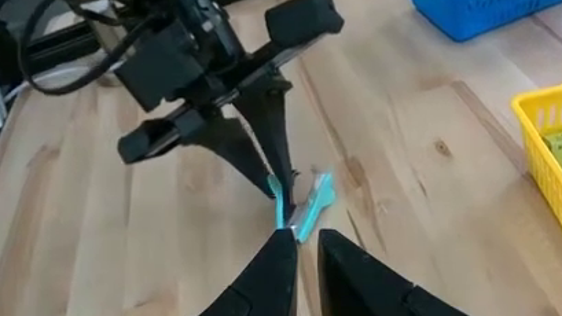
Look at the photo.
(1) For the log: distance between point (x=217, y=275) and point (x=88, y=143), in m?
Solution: 0.244 meters.
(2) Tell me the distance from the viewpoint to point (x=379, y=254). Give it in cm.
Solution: 29.0 centimeters.
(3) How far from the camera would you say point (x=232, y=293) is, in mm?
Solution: 71 millimeters.
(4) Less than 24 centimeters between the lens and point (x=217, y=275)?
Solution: No.
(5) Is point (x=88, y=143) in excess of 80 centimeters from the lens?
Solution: No.
